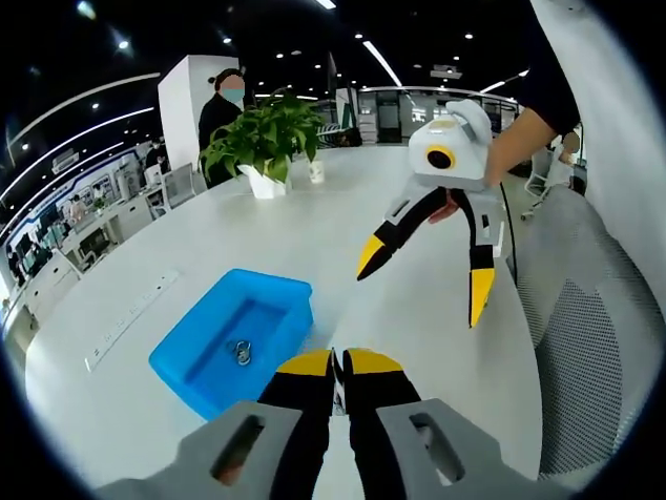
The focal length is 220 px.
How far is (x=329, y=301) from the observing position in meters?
0.275

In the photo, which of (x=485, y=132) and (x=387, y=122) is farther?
(x=387, y=122)

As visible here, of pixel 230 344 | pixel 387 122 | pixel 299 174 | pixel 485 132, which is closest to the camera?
pixel 485 132

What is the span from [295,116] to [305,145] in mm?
100

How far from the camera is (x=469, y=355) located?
17.7cm

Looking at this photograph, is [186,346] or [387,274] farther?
[387,274]

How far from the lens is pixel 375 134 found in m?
5.515

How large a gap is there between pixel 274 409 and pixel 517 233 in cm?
266.8

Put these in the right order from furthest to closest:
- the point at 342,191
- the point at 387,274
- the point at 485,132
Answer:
the point at 342,191
the point at 387,274
the point at 485,132

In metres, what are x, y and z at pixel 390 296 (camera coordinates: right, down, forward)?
(0.072, 0.059, 0.270)

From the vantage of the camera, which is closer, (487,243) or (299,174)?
(487,243)

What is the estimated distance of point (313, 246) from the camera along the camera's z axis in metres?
0.396

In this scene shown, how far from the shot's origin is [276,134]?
478 mm

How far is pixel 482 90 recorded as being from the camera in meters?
3.710

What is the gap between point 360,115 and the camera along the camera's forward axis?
532.8 cm

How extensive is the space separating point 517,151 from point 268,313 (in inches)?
14.66

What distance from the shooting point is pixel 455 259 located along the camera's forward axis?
31.3 cm

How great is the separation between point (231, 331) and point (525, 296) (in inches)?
16.19

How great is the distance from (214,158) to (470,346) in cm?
68.6

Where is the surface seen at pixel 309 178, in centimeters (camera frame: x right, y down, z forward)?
(-9.6, -28.9, 85.7)

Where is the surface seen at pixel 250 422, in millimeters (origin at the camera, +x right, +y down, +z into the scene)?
(-24, 50, 47)

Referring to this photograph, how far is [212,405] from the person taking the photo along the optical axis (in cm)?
15.3

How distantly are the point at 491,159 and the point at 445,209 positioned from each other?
8.5 cm
